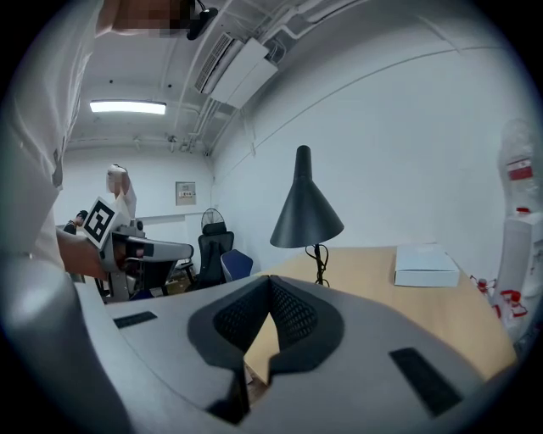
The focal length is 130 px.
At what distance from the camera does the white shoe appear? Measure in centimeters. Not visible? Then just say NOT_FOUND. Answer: NOT_FOUND
